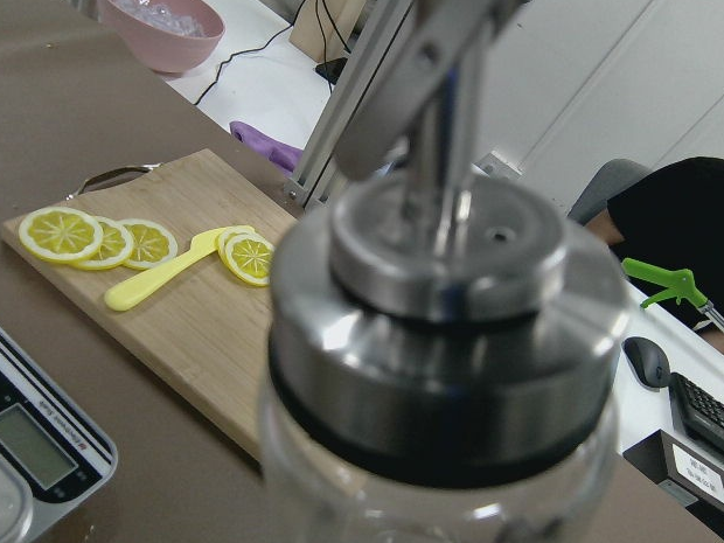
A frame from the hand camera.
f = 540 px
[INFO] further back: the surface at (x=362, y=84) or the surface at (x=270, y=33): surface at (x=270, y=33)
